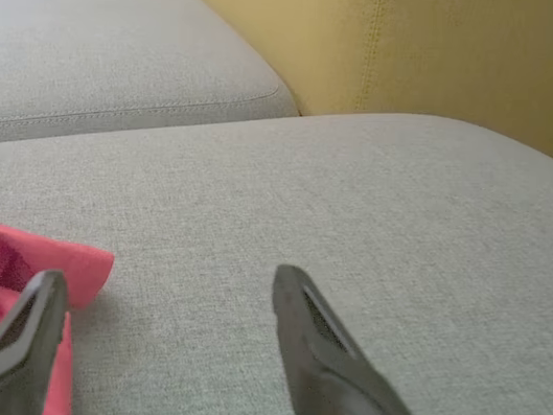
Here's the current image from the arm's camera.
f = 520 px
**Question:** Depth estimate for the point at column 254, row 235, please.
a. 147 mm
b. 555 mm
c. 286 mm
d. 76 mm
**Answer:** c

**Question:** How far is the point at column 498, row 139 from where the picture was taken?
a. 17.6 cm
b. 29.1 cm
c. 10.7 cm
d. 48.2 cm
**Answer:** d

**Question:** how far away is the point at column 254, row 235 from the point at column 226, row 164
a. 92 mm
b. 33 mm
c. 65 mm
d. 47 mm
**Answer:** a

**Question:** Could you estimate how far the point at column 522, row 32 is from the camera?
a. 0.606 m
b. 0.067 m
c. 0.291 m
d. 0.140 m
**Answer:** a

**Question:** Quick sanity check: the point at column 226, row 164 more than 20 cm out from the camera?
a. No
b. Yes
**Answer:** b

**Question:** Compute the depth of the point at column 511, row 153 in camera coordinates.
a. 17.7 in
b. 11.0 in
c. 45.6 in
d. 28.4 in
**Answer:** a

